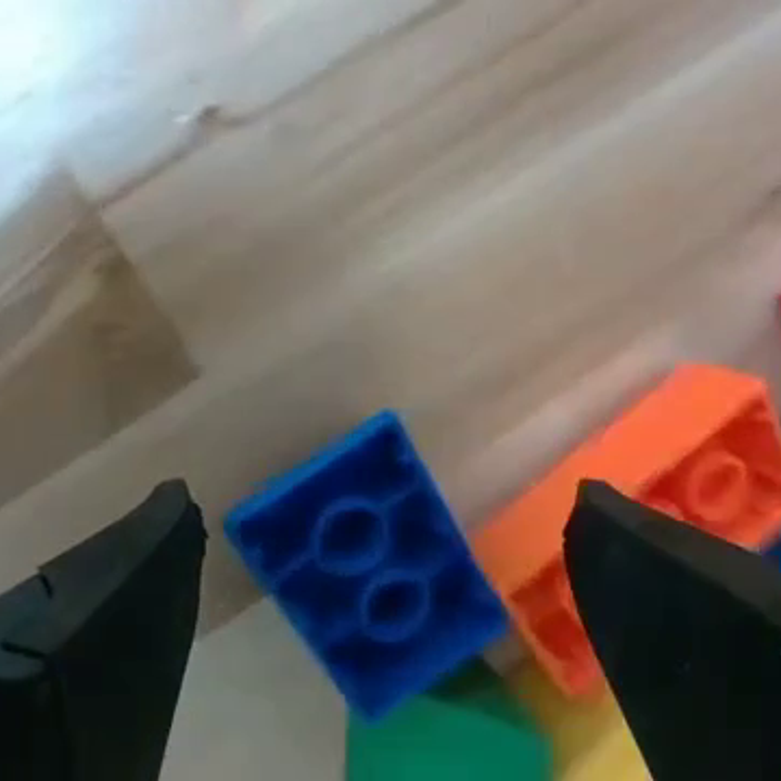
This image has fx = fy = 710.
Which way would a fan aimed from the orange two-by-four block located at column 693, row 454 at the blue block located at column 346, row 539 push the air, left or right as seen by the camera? left
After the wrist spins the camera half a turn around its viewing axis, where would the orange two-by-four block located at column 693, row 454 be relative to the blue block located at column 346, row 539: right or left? left
